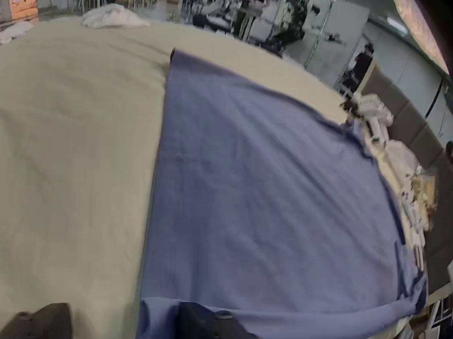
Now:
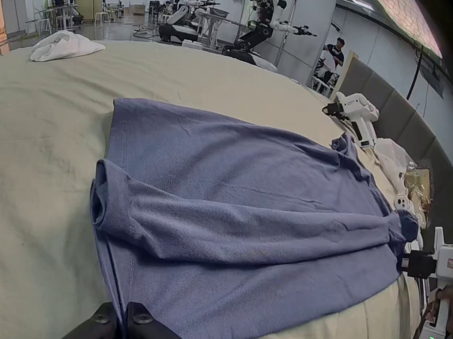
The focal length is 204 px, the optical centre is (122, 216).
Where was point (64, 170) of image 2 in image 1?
[141, 87]
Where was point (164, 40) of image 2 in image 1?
[198, 28]
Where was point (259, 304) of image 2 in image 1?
[285, 184]
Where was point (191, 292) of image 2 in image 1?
[239, 160]
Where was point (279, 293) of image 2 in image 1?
[298, 184]
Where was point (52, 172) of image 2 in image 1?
[132, 87]
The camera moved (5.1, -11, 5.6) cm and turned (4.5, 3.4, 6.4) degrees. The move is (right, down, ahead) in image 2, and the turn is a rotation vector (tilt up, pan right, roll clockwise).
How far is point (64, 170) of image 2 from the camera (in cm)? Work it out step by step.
Match in image 1: (141, 87)
Lens distortion: too large to triangulate
Depth ≈ 20.0 cm
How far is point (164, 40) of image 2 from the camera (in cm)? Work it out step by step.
Match in image 1: (198, 28)
Lens distortion: too large to triangulate
Depth ≈ 273.0 cm
